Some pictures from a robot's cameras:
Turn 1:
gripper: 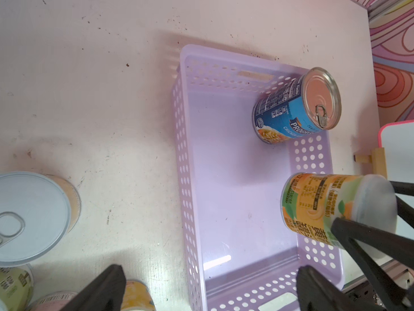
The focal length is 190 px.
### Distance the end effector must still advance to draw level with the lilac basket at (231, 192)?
about 0.210 m

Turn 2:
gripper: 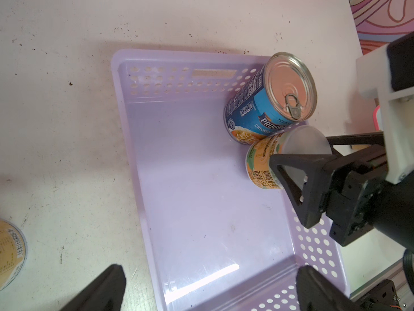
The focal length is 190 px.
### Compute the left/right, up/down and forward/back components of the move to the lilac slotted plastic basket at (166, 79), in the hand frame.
left by 0.054 m; up by 0.072 m; forward by 0.198 m

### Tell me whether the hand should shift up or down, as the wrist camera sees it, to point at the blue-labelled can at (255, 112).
up

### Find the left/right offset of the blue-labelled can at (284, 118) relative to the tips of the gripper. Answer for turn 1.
right by 0.116 m

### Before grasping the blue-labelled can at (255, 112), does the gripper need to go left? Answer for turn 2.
no

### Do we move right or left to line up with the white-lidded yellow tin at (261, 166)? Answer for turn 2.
right

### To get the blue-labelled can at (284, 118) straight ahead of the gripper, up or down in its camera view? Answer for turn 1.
up

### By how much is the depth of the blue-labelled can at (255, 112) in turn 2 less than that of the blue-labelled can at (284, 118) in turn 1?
0.040 m

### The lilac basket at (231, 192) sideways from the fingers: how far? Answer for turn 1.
right by 0.038 m

